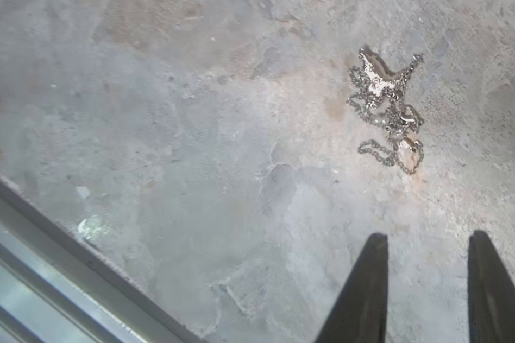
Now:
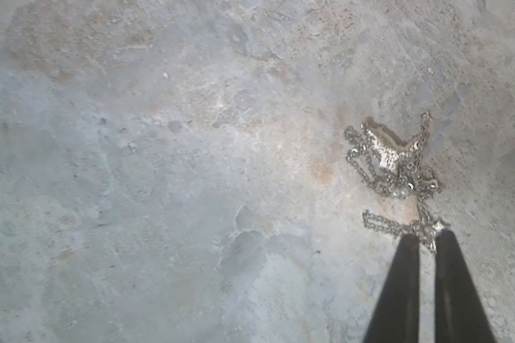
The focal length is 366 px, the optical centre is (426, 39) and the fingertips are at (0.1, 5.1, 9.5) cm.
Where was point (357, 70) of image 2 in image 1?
[359, 24]
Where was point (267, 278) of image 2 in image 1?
[297, 203]
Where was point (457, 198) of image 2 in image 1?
[451, 132]
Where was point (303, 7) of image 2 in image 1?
out of view
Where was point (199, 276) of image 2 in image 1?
[246, 202]
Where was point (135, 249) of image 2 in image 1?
[198, 180]
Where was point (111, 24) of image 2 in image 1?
[173, 2]
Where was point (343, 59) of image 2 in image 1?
[347, 16]
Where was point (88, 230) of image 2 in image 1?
[165, 165]
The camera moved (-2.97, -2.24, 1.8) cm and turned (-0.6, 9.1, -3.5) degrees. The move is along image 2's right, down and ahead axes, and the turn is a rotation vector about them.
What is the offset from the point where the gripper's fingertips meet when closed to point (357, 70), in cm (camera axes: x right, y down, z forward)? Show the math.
Match in image 1: (359, 24)
Lens distortion: small
With the camera's turn undone = (359, 24) rotated by (0.6, -9.1, 3.5) degrees = (298, 13)
Parallax in x = 298 − 357 = -59 px
Pixels from centre = 298 − 426 = -128 px
Depth = (focal length × move right − pixels from centre × move ahead) ÷ parallax = (366 × (-2.97) − (-128) × 1.8) ÷ (-59) = (-1087.02 − (-230.4)) ÷ (-59) = -856.62 ÷ (-59) = 14.5 cm
Right of the camera = (x − centre x) × depth ÷ focal length = (357 − 426) × 14.5 ÷ 366 = -2.7 cm
Down from the camera = (y − centre y) × depth ÷ focal length = (70 − 39) × 14.5 ÷ 366 = 1.2 cm
Offset = (right, down, depth) − fingertips = (-2.7, 1.2, 14.5) − (0.1, 5.1, 9.5) = (-2.8, -3.9, 5.0) cm
Would the fingertips close on that exact spot? no
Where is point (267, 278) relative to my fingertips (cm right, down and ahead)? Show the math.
Match in image 1: (297, 203)
Lens distortion: small
With the camera's turn undone = (297, 203) rotated by (0.6, -9.1, 3.5) degrees = (217, 200)
Parallax in y = 200 − 278 = -78 px
Pixels from centre = 200 − 39 = 161 px
Depth = (focal length × move down − pixels from centre × move ahead) ÷ parallax = (366 × (-2.24) − 161 × 1.8) ÷ (-78) = (-819.84 − 289.8) ÷ (-78) = -1109.64 ÷ (-78) = 14.2 cm
Right of the camera ≈ -6.2 cm
Down from the camera ≈ 8.6 cm
Offset = (right, down, depth) − fingertips = (-6.2, 8.6, 14.2) − (0.1, 5.1, 9.5) = (-6.3, 3.5, 4.7) cm
Would the fingertips close on that exact spot? no
